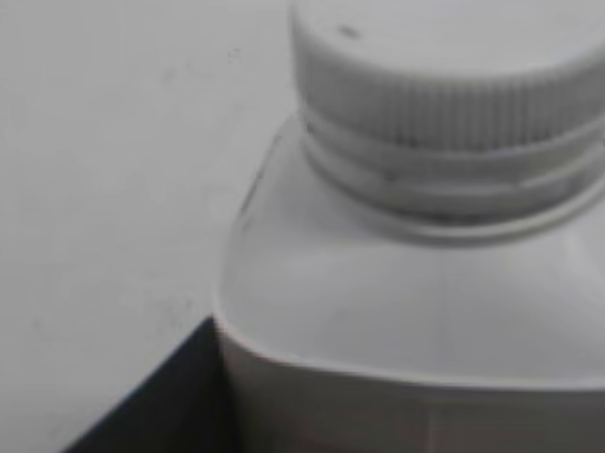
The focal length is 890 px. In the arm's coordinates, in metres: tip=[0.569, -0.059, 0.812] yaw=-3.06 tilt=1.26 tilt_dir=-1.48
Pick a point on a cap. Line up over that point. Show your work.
Cap: pixel (465, 49)
Spot straight below the gripper: (450, 382)
Error right in the picture ≈ 0.001 m
Error up in the picture ≈ 0.006 m
Picture right, in the arm's axes = (cos(yaw), sin(yaw)) = (cos(-3.06), sin(-3.06)) = (-0.997, -0.082)
Picture up, in the arm's axes = (-sin(yaw), cos(yaw)) = (0.082, -0.997)
Move = error right × picture right + error up × picture up = 0.001 × (-0.997, -0.082) + 0.006 × (0.082, -0.997) = (-0.001, -0.006) m
New position = tip + move = (0.569, -0.059) + (-0.001, -0.006) = (0.568, -0.065) m
Distance to move = √((-0.001)² + (-0.006)²) = 0.006 m
Lined up already (within 0.02 m)? 0.006 < 0.02, so yes
